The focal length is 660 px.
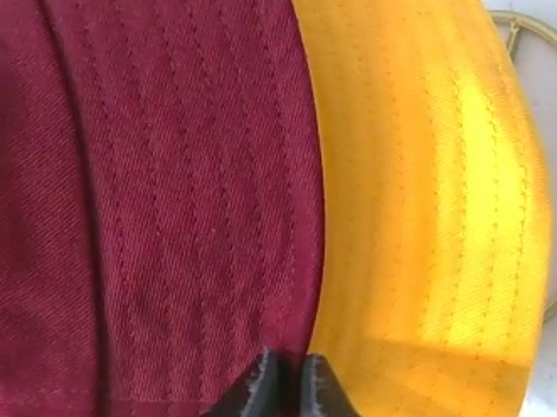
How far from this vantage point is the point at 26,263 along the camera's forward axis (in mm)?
141

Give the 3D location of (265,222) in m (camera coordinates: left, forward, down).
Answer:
(0.003, 0.140, 0.003)

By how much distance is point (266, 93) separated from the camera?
140mm

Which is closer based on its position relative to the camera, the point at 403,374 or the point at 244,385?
the point at 244,385

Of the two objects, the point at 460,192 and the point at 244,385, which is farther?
the point at 460,192

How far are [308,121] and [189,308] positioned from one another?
0.05 m

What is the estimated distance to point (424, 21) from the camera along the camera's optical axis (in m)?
0.15

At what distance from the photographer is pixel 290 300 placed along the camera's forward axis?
0.14 m

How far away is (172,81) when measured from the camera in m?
0.14

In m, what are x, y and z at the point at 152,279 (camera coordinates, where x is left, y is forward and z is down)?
(0.027, 0.141, 0.015)

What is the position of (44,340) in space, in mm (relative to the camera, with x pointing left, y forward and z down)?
(50, 143, 29)

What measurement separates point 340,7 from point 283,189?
0.147 feet

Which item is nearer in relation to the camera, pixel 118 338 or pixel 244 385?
pixel 244 385

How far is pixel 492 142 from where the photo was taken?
14.7cm

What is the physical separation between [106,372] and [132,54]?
0.221 ft

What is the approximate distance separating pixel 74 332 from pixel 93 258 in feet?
0.06

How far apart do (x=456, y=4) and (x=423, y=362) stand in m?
0.08

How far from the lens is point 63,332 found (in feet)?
0.47

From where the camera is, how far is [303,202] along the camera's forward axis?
0.456ft

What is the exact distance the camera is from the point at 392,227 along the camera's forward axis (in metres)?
0.14
